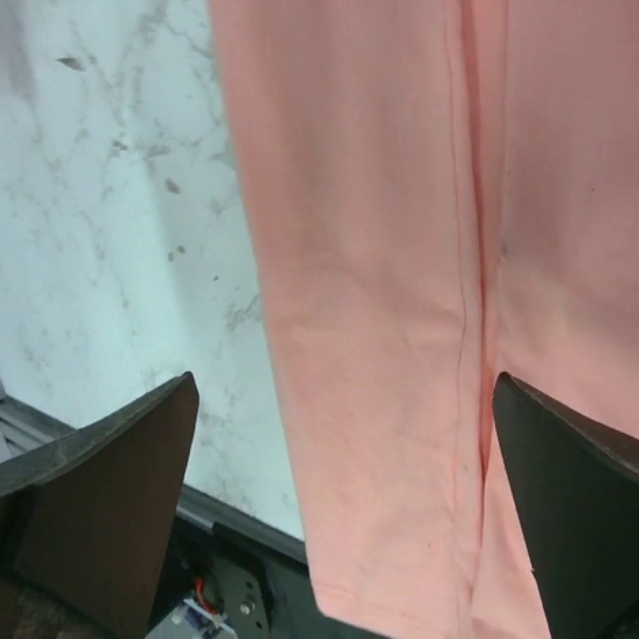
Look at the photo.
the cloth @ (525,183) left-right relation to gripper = right
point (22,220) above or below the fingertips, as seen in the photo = above
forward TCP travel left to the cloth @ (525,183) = 6.0 cm
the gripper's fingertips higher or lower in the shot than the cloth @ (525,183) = lower
